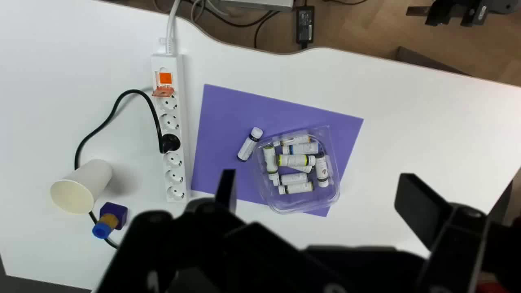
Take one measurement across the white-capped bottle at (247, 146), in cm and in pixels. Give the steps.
Physical size ≈ 8.0 cm
Opposite edges: (240, 160), (259, 128)
Size in pixels = √((259 - 240)² + (160 - 128)²) = 37 px
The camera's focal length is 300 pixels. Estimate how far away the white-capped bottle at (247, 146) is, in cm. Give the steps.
Depth = focal length · physical size / size in pixels = 300 · 8.0 / 37 = 64.9 cm
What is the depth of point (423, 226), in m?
0.133
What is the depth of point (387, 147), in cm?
62.6
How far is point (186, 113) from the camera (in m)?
0.611
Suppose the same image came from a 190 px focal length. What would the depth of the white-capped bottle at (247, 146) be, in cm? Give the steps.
Depth = focal length · physical size / size in pixels = 190 · 8.0 / 37 = 41.1 cm
